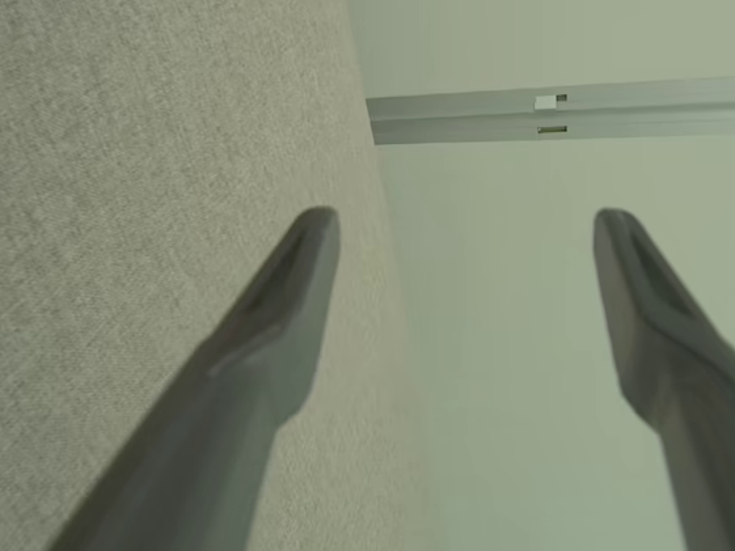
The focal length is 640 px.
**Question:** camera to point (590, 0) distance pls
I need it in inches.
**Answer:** 24.6 in.

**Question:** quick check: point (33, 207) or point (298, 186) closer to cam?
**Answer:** Point (33, 207), it seems.

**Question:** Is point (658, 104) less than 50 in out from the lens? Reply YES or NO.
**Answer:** YES

